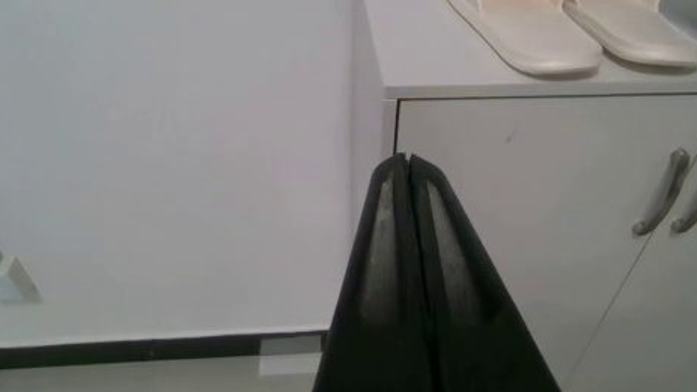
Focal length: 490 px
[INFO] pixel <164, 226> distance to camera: 68.1 cm.
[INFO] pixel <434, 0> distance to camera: 39.1 cm.
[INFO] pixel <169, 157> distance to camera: 61.0 cm.
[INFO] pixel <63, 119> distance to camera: 56.8 cm.
